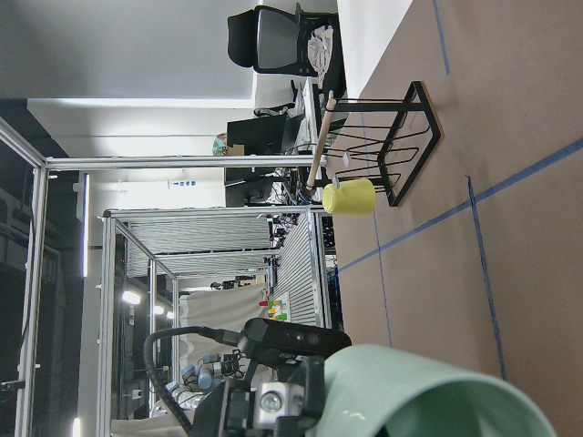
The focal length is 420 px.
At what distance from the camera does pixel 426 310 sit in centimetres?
76.4

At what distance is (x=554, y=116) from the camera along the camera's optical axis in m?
0.446

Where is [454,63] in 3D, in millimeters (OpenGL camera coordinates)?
(243, 232, -634)

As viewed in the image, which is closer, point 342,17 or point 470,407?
point 470,407

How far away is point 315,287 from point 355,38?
3.577ft

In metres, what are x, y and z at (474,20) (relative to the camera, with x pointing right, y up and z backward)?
(0.250, 0.271, -0.579)

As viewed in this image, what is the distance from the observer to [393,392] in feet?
0.465

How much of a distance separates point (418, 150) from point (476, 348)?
34.4 centimetres

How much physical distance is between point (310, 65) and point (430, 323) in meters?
2.845

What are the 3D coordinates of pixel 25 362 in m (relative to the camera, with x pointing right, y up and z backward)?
(-0.736, -0.401, -1.154)

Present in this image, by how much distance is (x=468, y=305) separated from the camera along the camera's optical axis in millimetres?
624

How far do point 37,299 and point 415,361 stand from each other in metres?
1.338

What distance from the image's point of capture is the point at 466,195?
0.617m

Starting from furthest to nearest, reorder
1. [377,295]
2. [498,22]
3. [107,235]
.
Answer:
[107,235], [377,295], [498,22]

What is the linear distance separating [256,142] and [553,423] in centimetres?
199.1

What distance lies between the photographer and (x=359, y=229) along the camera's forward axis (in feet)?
3.738

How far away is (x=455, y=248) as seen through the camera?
655mm

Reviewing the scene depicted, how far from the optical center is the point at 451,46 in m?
0.641

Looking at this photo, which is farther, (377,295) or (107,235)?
(107,235)

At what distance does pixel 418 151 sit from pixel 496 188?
0.739 feet

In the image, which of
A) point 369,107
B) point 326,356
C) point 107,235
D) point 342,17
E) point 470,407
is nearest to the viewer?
point 470,407

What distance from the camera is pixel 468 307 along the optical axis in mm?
624

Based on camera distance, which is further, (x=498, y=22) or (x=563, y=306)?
(x=498, y=22)
